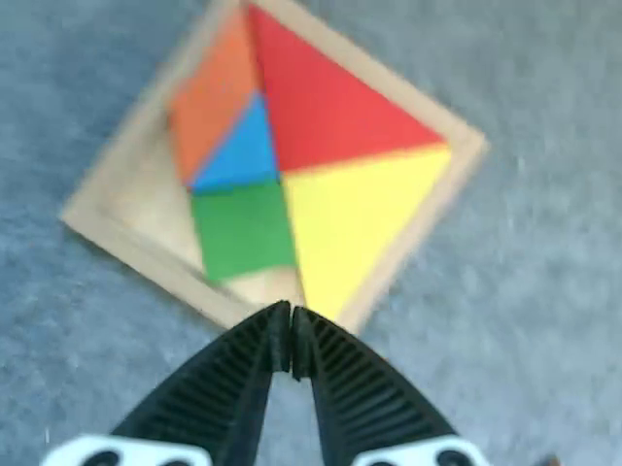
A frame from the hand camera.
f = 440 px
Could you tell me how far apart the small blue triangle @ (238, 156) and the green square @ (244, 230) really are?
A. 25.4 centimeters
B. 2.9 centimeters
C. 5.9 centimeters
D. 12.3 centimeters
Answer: B.
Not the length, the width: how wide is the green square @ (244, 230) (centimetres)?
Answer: 3.5 centimeters
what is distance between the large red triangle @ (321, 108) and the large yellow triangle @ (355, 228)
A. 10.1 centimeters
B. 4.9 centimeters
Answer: B.
